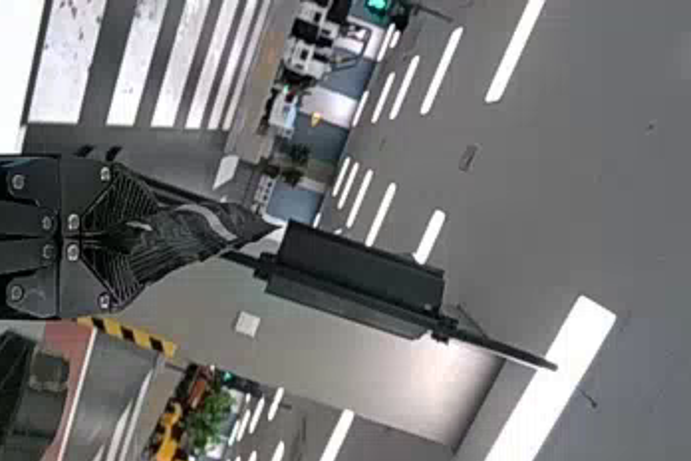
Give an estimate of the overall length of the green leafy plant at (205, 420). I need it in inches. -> roughly 48.0 inches
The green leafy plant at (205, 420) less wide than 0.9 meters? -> yes
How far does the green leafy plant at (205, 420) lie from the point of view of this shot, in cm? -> roughly 939.7 centimeters
